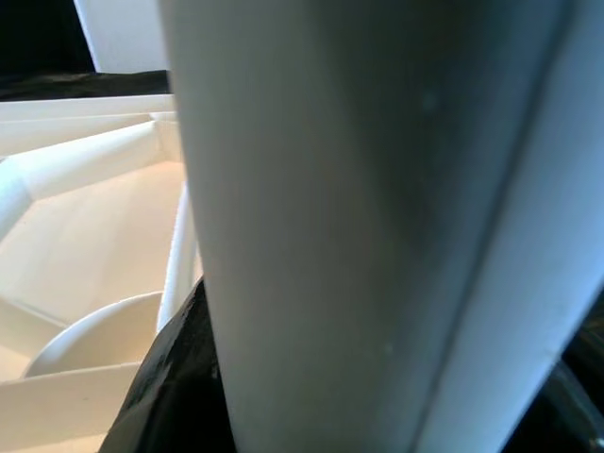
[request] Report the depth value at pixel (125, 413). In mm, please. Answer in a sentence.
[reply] Pixel (125, 413) appears at a camera distance of 60 mm.
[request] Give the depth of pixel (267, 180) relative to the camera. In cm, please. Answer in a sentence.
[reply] From the viewpoint of this photo, pixel (267, 180) is 5 cm away.
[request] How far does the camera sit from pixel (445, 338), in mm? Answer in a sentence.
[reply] Pixel (445, 338) appears at a camera distance of 53 mm.
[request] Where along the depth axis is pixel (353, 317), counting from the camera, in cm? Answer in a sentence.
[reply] From the viewpoint of this photo, pixel (353, 317) is 5 cm away.
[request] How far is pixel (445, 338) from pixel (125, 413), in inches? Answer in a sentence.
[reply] The direct distance between pixel (445, 338) and pixel (125, 413) works out to 2 in.
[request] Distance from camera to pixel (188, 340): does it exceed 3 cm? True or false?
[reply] True
